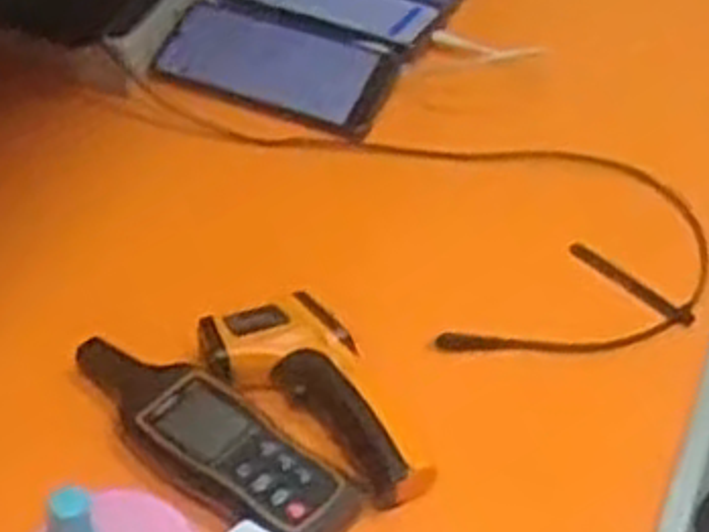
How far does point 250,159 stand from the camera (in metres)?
0.973

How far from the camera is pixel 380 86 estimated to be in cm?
100.7

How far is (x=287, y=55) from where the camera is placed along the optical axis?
1.029m

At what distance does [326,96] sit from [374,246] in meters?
0.117

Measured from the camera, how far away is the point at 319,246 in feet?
3.220

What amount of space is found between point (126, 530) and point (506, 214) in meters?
0.404

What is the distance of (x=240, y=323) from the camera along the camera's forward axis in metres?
0.793

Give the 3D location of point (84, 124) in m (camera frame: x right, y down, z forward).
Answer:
(-0.189, -0.099, 0.940)

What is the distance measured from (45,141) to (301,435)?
29.7 cm

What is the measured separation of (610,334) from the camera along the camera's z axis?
2.958ft

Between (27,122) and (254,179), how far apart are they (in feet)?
0.543

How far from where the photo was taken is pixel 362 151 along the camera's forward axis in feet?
3.223

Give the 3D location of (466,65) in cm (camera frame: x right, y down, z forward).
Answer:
(8.4, -15.2, 104.4)

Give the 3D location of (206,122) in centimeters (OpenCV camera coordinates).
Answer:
(-10.7, -10.3, 97.5)

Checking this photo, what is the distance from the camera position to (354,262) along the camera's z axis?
99.3cm

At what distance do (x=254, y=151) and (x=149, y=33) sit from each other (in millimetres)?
137

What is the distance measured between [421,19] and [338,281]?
22.0cm

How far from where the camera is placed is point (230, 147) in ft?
3.188
